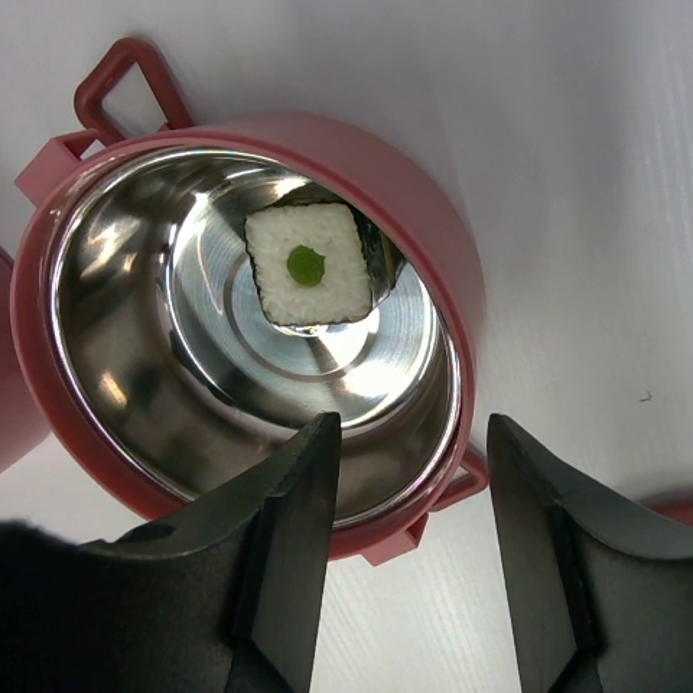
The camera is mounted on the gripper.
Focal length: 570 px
Query: How far forward until the jaws are level with the white rice square? No need to be exact.
Result: 0.06 m
Query: Give the horizontal offset in the image from the fingertips to the white rice square. No need to be exact.
Result: left 0.03 m
